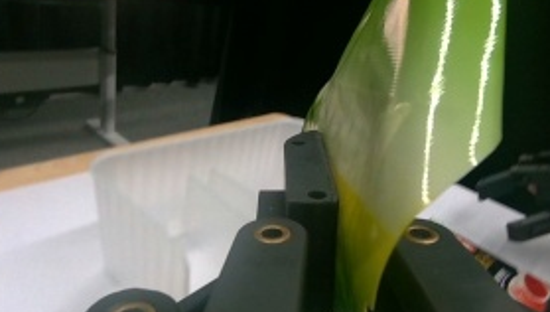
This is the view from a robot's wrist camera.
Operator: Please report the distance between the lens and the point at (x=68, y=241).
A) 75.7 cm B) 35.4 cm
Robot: B
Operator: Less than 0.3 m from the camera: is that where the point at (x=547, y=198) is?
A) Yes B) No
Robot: B
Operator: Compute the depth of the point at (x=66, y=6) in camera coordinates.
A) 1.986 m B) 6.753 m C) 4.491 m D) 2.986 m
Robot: A
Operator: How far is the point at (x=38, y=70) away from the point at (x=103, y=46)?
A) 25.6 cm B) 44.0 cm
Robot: A
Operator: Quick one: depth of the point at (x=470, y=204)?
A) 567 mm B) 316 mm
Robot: A
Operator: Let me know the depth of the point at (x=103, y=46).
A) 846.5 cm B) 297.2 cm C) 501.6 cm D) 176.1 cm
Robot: D
